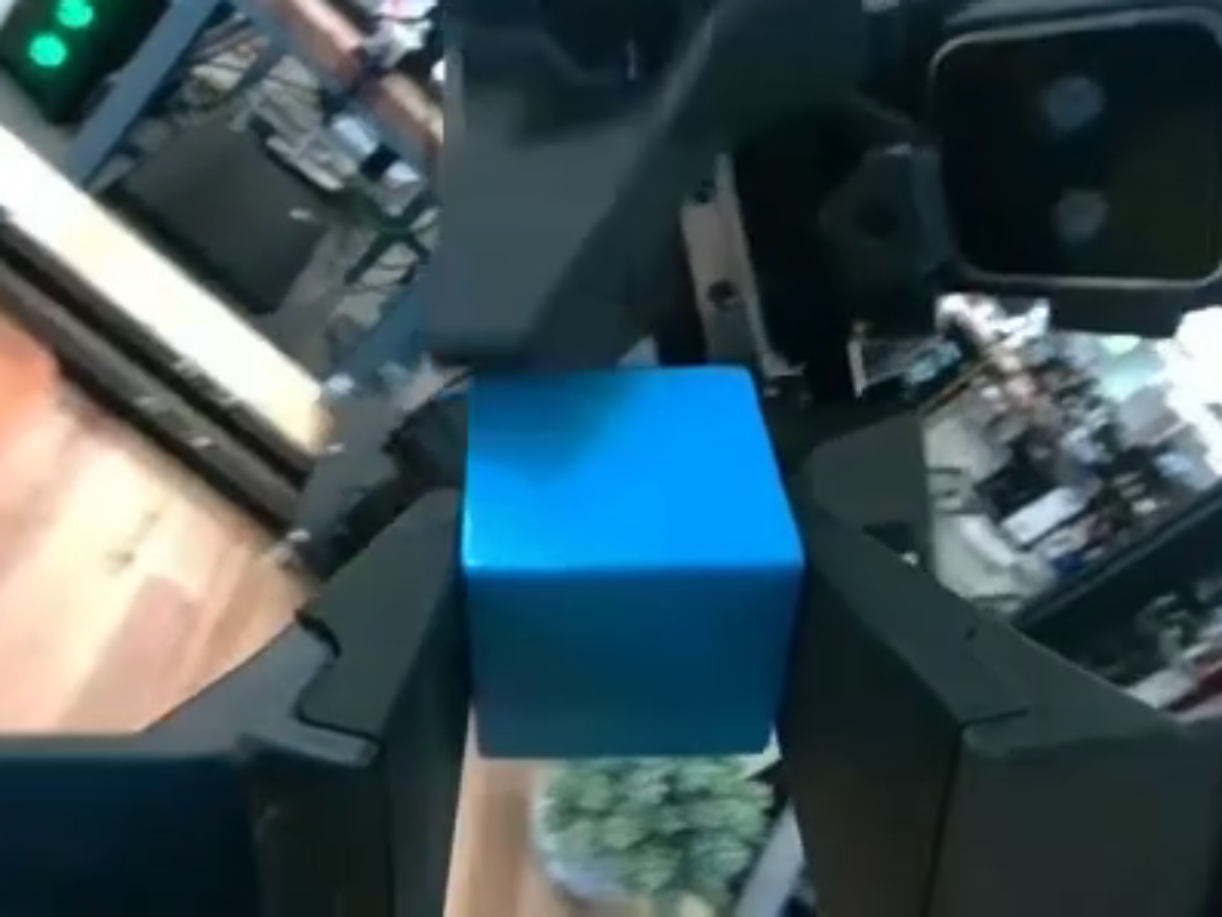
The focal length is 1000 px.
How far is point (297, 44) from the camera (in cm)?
150.5
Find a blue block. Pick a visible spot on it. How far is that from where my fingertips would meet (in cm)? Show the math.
Where the fingertips would meet: pixel (616, 547), depth ≈ 11.0 cm
Blue block: pixel (629, 530), depth ≈ 8.7 cm
Ahead = object depth - fingertip depth = 8.7 - 11.0 = -2.3 cm
Right of the fingertips ≈ -0.1 cm
Down from the fingertips ≈ -0.5 cm
Distance = √(ahead² + right² + down²) = √((-2.3)² + (-0.1)² + (-0.5)²) = 2.4 cm
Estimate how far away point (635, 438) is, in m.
0.10
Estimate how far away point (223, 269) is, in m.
2.02
